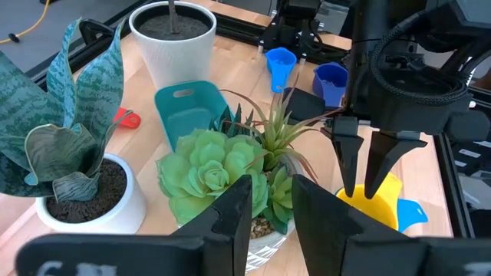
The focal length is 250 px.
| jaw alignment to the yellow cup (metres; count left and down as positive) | [-0.167, 0.143] |
